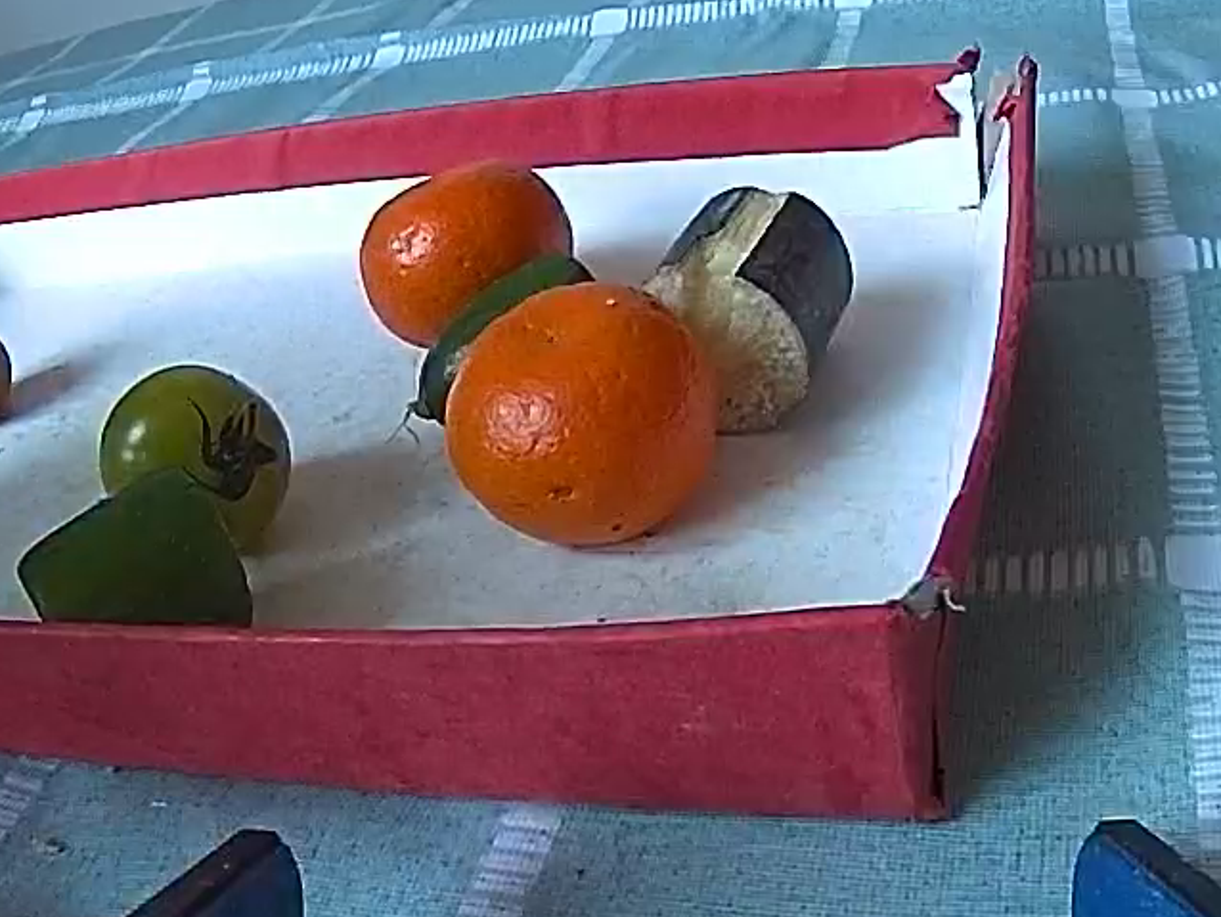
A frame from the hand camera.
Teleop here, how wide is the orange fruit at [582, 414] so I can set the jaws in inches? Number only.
1.7
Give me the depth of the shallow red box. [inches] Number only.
6.4
